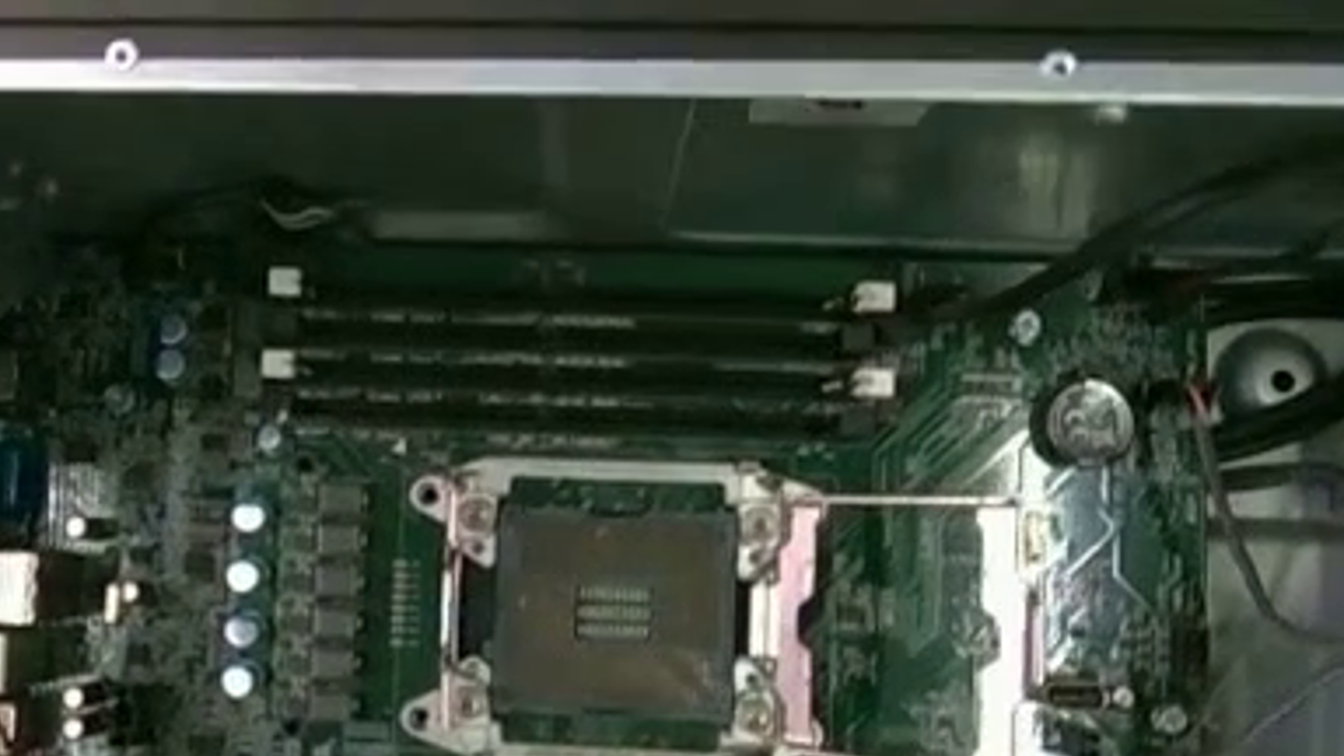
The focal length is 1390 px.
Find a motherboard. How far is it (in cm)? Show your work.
Location: (418, 593)
Edge pixels: (8, 719), (1177, 748)
Span in the image = √((1177 - 8)² + (748 - 719)²) = 1169 px
Physical span ≈ 28.2 cm
Depth = focal length × physical span / span in the image = 1390 × 28.2 / 1169 = 33.5 cm
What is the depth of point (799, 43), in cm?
19.9
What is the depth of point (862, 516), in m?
0.337
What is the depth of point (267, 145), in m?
0.269
